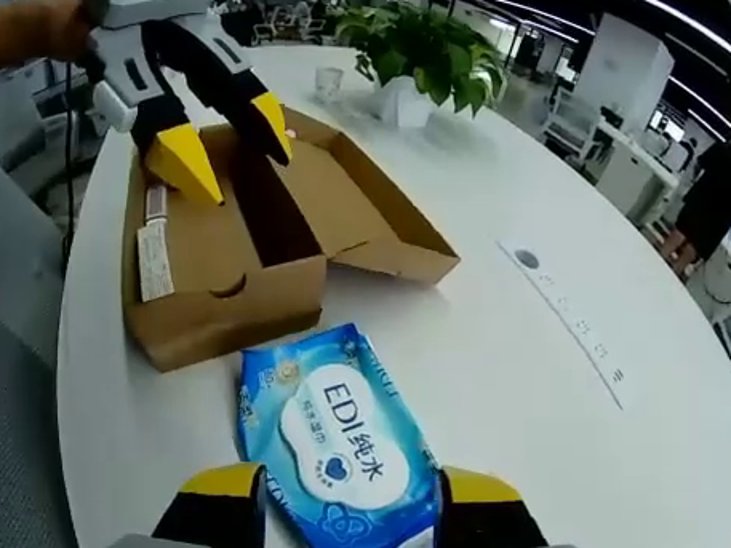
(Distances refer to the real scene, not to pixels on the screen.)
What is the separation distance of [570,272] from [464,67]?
41.0 cm

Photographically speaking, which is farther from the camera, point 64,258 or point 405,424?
point 64,258

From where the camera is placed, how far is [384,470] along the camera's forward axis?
7.88 inches

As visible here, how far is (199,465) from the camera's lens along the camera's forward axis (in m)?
0.202

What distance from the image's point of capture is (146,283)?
230 mm

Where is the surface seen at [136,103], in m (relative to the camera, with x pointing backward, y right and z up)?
(-0.123, -0.110, 0.089)

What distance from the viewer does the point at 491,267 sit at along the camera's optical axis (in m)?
0.428

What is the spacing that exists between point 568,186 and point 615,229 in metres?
0.165

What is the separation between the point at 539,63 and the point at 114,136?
6344 millimetres

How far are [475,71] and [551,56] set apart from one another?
19.217 feet

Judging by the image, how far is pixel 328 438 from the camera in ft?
0.683

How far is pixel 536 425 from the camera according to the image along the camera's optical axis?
279 mm

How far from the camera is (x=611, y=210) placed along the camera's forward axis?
2.449 feet

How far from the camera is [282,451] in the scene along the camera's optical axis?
0.201 m

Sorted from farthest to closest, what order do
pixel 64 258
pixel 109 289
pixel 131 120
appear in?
pixel 64 258 → pixel 109 289 → pixel 131 120

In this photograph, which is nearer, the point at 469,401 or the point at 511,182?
the point at 469,401

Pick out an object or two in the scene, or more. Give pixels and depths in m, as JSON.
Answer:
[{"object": "flat strip", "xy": [568, 318], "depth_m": 0.394}, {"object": "shoe box", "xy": [216, 315], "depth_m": 0.230}, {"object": "potted plant", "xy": [424, 51], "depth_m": 0.555}, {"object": "white tube", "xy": [157, 254], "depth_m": 0.254}, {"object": "wipes pack", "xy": [343, 459], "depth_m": 0.200}]

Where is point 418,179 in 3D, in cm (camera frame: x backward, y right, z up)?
(-54.8, 8.9, 15.9)
